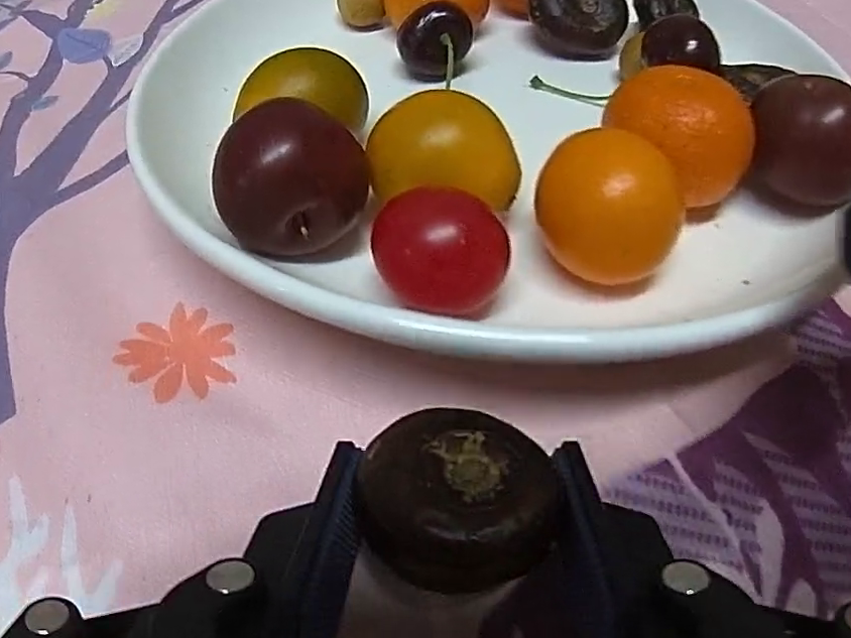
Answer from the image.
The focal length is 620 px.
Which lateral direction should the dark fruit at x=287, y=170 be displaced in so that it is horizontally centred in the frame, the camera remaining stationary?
right

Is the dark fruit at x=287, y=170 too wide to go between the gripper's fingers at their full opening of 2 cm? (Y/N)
Y

